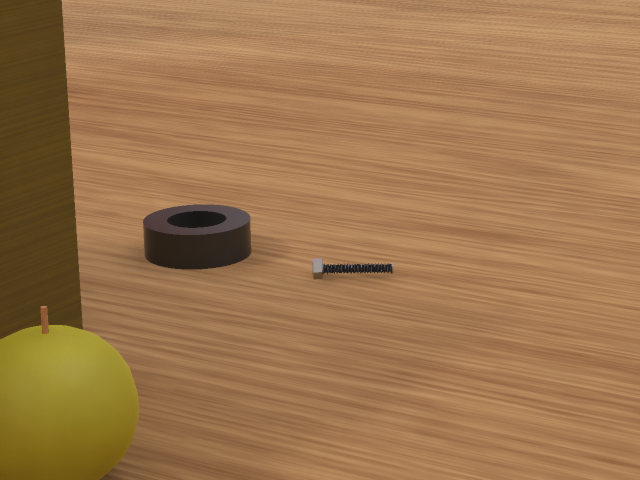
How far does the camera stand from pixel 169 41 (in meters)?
1.512

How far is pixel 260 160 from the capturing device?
3.590 feet

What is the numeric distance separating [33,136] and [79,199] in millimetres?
283

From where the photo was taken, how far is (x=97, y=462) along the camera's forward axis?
60.6 centimetres

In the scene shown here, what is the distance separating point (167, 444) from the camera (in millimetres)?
665

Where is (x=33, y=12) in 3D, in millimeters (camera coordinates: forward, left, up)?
(719, 123, 98)

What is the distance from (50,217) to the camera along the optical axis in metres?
0.748

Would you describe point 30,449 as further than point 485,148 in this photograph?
No

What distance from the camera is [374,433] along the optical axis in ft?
2.202

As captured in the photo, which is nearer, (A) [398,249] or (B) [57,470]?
(B) [57,470]

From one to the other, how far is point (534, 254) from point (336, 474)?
29.0 cm

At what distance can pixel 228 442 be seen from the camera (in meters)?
0.666

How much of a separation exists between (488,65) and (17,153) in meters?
0.718

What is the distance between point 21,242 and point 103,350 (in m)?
0.136

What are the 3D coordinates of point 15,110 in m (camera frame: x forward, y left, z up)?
(0.719, 0.131, 0.056)

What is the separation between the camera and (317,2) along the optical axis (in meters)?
1.707

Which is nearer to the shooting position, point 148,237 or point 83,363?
point 83,363
